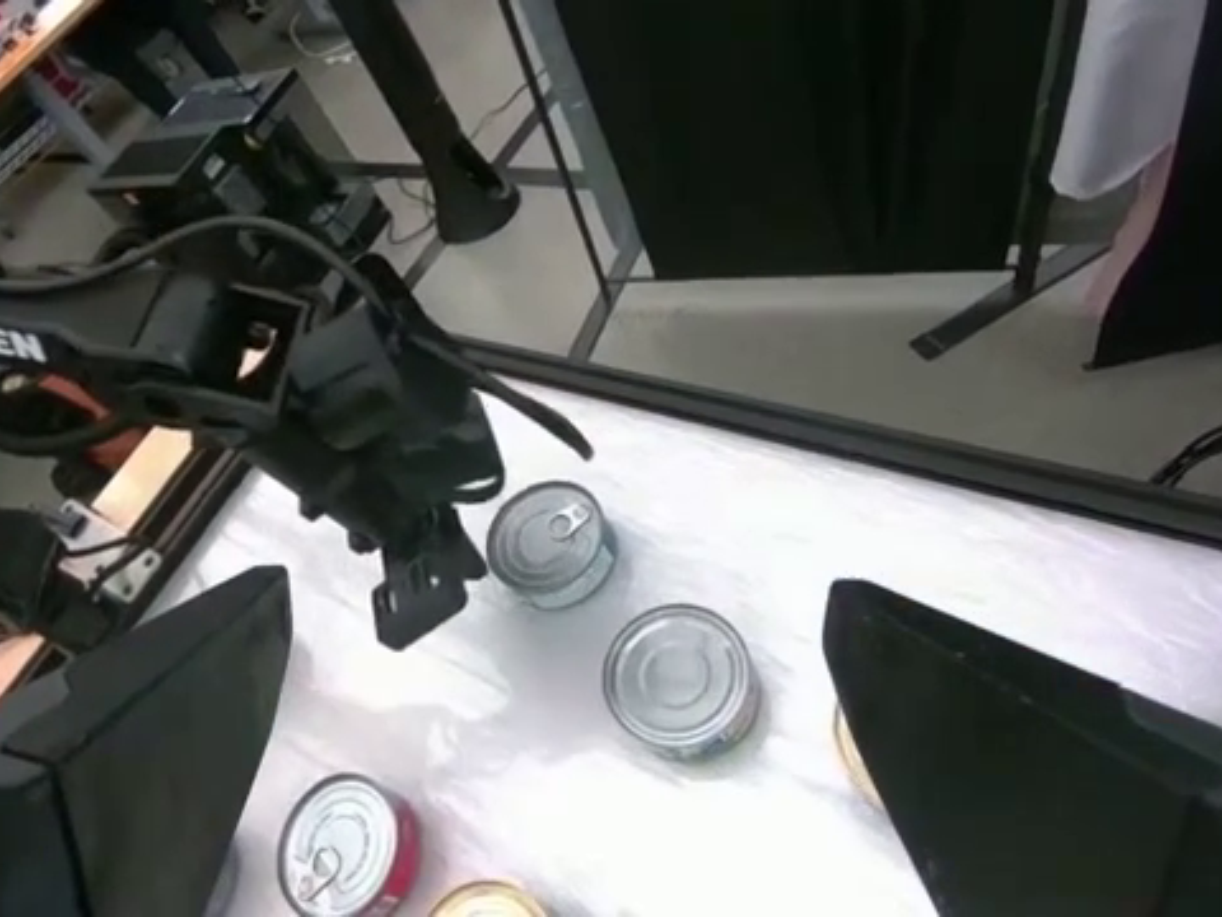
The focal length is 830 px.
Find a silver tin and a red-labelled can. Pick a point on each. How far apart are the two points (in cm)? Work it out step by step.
Silver tin: at (681, 676), depth ≈ 47.3 cm
Red-labelled can: at (347, 852), depth ≈ 49.6 cm
Offset in the image plane ≈ 22.6 cm
Depth offset = 49.6 − 47.3 = 2.3 cm
Total distance = √(offset in the image plane² + depth offset²) = √(22.6² + 2.3²) = 22.7 cm
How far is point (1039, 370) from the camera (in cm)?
138.8
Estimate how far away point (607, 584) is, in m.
0.565
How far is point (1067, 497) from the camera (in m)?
0.463
